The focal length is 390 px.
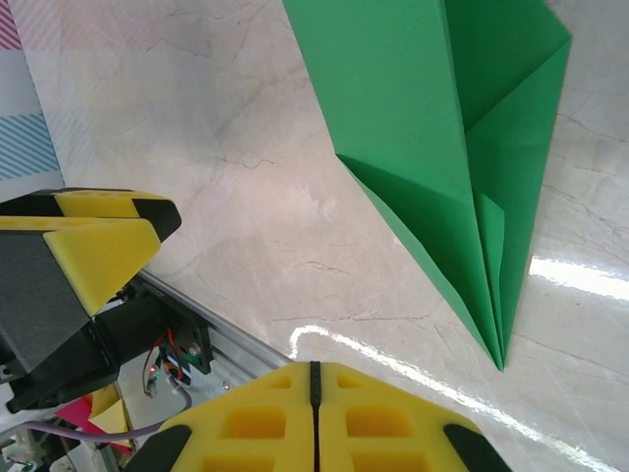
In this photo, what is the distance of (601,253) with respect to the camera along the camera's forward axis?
137 mm

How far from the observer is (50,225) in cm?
14.7

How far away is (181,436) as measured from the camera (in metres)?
0.061

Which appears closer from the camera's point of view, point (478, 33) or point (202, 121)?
point (478, 33)

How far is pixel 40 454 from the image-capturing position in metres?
1.089

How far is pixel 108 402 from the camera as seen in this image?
827 mm

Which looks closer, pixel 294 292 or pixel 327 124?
pixel 327 124

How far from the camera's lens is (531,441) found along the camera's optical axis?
0.181m

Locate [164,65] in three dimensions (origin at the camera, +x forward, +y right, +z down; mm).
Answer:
(290, -110, -130)

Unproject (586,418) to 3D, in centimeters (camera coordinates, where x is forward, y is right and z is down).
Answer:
(16.0, 11.6, 7.6)

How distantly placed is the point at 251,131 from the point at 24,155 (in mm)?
515

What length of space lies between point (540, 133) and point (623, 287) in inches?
2.46

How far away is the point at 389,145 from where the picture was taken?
0.167 metres

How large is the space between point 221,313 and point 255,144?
178mm

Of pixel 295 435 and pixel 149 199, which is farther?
pixel 149 199

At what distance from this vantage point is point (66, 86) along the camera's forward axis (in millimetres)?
445

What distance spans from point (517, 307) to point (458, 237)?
4.1 centimetres
